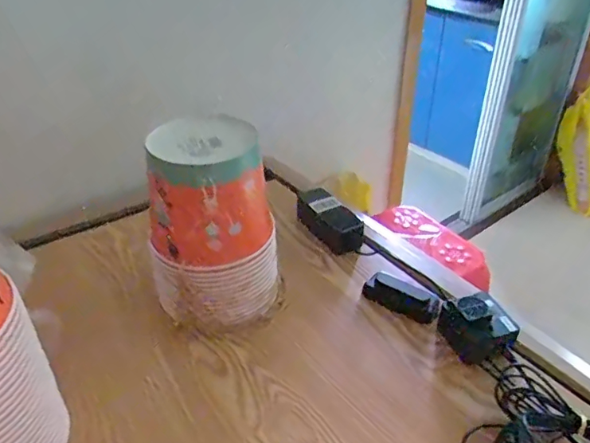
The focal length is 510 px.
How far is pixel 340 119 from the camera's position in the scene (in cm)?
153.7

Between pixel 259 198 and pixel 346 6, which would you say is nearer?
pixel 259 198

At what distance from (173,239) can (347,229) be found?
30.3 cm

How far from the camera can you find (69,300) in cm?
71.6

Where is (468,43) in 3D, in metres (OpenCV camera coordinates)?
(0.907, -0.931, 2.606)

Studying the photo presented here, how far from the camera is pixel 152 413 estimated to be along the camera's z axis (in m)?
0.575

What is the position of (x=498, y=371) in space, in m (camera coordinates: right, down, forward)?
(0.246, 0.182, 0.601)

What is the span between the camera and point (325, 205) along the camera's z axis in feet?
2.752

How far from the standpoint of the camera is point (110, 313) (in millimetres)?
706

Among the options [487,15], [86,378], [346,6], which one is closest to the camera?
[86,378]

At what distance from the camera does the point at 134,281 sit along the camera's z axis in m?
0.762

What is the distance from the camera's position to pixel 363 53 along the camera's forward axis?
135.3 cm

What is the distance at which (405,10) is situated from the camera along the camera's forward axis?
1.301m

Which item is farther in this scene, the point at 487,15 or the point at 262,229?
the point at 487,15

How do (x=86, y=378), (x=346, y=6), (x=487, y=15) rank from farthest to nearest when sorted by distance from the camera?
1. (x=487, y=15)
2. (x=346, y=6)
3. (x=86, y=378)

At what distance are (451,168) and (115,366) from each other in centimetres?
244.0

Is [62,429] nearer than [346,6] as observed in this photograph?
Yes

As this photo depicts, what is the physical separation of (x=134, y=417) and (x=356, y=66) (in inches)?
42.87

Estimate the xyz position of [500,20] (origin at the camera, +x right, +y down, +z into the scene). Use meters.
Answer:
(0.917, -0.898, 2.215)

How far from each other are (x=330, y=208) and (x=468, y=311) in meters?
0.288

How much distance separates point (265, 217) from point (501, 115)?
5.882 ft

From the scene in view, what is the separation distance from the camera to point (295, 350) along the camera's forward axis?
647 mm

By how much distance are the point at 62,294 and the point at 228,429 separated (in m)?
0.323
